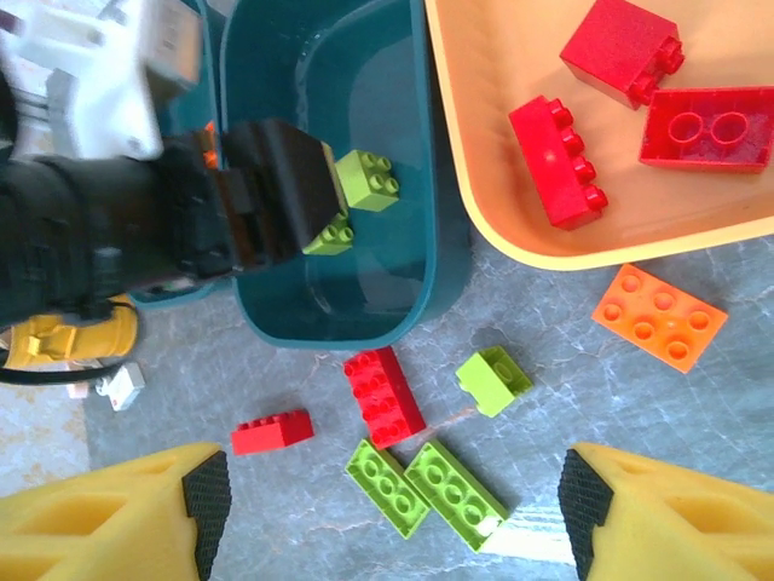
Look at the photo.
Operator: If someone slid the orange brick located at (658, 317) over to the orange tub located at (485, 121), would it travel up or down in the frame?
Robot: Up
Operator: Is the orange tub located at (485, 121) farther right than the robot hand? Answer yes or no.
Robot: Yes
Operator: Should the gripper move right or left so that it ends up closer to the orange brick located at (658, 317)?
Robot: Right
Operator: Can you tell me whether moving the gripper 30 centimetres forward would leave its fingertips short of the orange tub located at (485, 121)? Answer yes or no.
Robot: No
